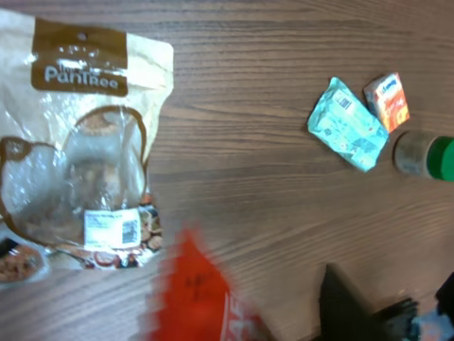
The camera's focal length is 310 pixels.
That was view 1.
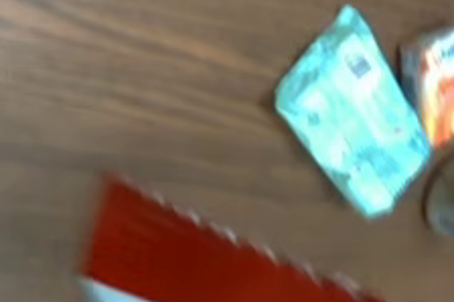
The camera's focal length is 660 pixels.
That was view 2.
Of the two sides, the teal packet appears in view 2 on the right.
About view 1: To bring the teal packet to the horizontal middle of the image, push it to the left.
